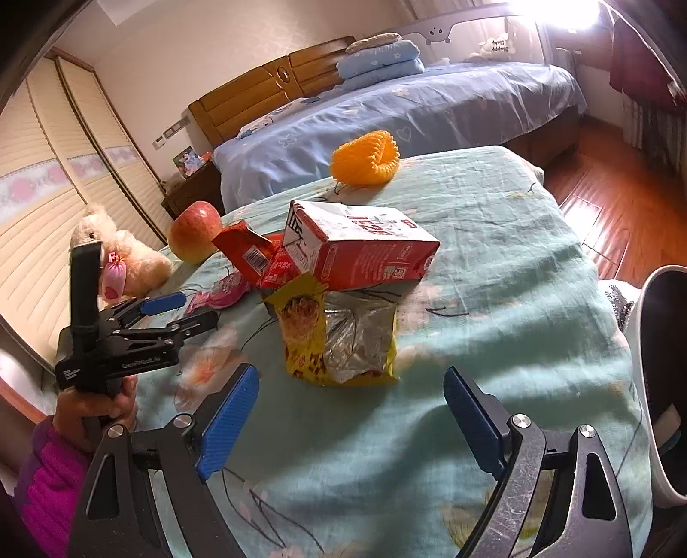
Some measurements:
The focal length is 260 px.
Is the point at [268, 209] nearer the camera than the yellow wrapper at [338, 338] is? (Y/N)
N

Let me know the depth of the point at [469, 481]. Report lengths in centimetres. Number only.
8.8

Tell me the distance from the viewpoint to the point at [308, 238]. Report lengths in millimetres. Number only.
126

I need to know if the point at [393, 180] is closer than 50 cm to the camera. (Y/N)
Y

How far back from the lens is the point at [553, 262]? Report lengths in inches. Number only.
5.3

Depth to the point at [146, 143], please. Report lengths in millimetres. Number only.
1547

